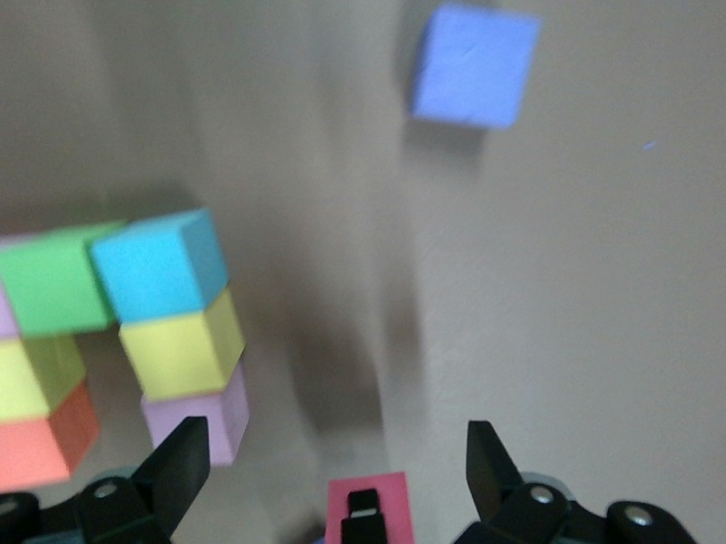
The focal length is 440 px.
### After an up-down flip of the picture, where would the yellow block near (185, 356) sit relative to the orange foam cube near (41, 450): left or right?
right

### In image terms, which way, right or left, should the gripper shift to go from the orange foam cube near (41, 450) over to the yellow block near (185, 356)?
right

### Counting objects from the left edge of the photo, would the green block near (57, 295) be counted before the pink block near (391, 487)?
yes

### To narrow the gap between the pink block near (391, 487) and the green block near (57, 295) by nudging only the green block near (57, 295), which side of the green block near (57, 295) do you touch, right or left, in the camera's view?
left

